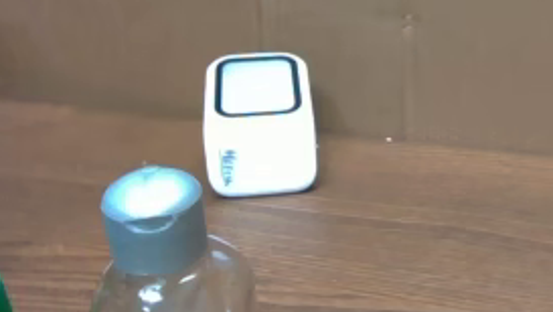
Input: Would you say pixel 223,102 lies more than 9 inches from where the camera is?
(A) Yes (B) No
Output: A
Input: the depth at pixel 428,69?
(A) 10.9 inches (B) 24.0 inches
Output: B
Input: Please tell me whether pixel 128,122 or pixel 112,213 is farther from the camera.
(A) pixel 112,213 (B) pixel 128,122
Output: B
